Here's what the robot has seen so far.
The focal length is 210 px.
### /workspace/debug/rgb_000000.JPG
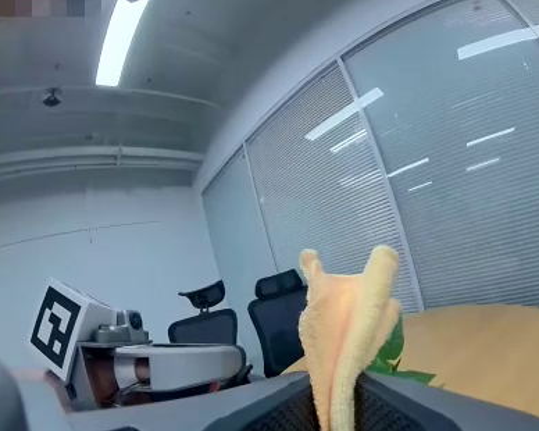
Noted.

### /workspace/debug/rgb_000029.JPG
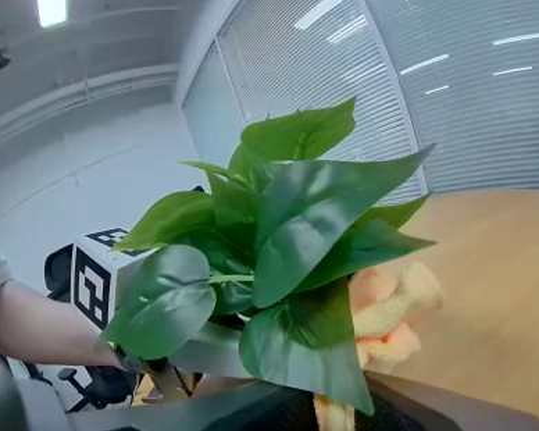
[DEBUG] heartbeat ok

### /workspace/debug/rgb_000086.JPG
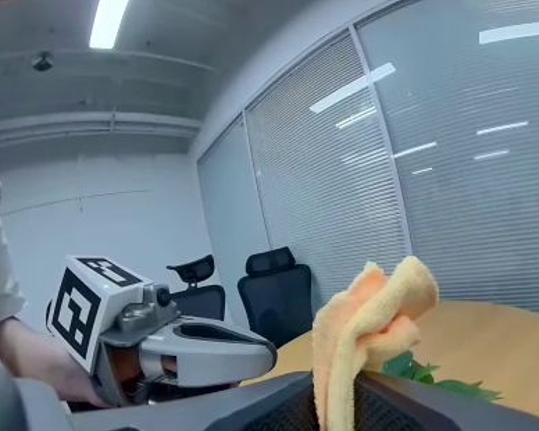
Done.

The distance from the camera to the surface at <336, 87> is 1.22m.
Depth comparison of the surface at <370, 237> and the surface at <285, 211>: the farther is the surface at <285, 211>.
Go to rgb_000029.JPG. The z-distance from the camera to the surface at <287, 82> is 1.23m.
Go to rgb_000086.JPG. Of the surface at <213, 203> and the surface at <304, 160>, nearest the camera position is the surface at <304, 160>.
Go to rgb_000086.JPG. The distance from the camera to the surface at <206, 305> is 1.26m.
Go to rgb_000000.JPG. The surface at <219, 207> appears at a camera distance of 2.55m.
